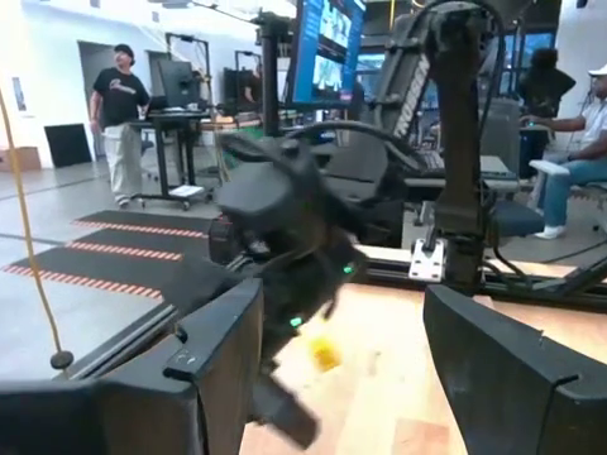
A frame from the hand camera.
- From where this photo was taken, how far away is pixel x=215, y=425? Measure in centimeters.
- I'd estimate 6.8 centimeters.
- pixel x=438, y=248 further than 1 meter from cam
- No
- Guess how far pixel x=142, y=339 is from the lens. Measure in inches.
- Roughly 19.7 inches from the viewpoint.
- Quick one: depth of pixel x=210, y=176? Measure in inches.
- Pixel x=210, y=176 sits about 192.0 inches away.
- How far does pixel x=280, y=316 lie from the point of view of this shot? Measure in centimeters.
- 30.4 centimeters or so.
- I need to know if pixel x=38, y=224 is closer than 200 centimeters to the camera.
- No
